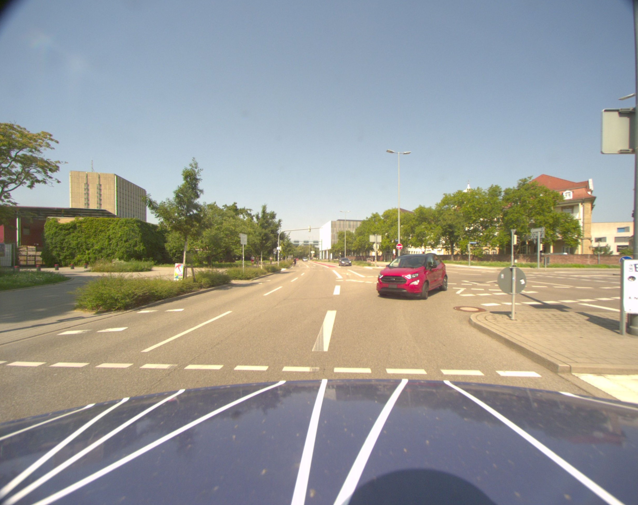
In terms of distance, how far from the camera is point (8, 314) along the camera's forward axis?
7.13 metres

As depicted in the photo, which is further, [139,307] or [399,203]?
[399,203]

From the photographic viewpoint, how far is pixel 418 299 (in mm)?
8966

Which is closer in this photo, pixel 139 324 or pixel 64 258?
pixel 139 324

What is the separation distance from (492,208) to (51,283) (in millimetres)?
68153

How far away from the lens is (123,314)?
287 inches

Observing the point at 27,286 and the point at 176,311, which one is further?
the point at 27,286

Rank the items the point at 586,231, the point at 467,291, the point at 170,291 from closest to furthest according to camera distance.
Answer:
1. the point at 170,291
2. the point at 467,291
3. the point at 586,231

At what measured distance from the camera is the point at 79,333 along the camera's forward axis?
18.6 ft

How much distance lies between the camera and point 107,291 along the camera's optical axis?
777cm

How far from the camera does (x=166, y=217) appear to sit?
32.3ft

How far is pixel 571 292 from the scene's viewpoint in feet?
31.6

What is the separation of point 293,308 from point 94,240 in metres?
32.8

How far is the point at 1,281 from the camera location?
11.0 metres

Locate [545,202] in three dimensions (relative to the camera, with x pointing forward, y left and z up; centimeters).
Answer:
(4696, -4548, 994)

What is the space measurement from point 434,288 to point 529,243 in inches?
2751

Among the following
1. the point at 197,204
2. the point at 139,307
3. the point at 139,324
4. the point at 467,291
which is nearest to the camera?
the point at 139,324

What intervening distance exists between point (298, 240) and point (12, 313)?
73.5 m

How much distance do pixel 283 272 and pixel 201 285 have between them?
53.9ft

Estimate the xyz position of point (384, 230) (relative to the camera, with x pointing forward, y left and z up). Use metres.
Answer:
(77.16, -21.51, 6.90)

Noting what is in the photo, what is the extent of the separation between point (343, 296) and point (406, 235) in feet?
216

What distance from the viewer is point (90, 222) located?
93.7 feet

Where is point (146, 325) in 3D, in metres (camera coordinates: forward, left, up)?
(6.30, 4.53, -1.92)
